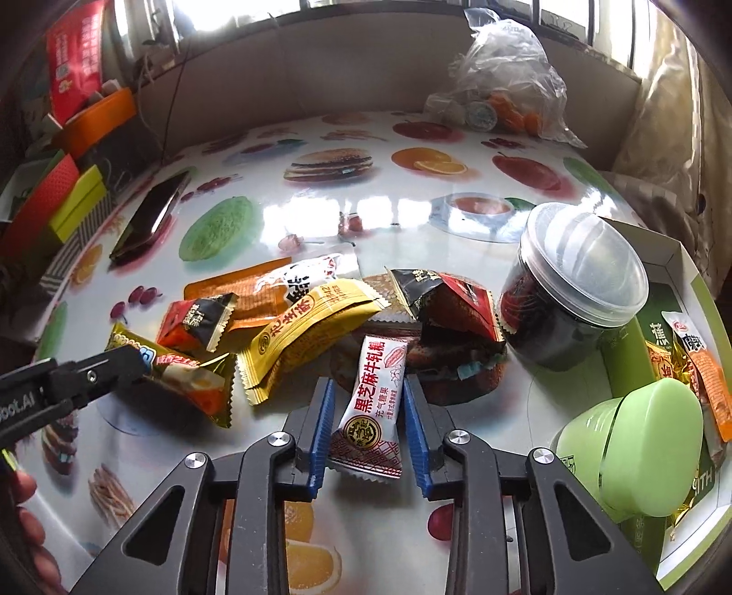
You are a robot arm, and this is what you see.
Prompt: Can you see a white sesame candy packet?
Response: yes

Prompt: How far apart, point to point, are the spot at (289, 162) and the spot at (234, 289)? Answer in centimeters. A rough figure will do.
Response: 20

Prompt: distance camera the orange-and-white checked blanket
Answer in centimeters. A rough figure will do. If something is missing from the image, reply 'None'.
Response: None

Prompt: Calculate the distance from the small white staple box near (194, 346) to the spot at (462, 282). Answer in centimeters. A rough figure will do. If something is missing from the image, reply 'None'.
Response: None

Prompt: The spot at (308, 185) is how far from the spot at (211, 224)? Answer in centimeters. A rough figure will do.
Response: 10

